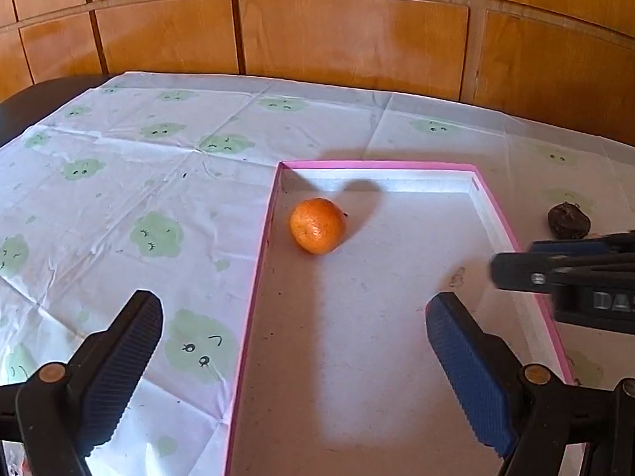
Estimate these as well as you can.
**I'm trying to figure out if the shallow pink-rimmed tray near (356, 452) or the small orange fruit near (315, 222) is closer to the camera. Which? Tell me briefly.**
That would be the shallow pink-rimmed tray.

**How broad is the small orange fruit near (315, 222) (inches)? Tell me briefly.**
roughly 1.5 in

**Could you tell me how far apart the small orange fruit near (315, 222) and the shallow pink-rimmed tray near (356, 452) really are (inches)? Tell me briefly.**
Roughly 6.2 in.

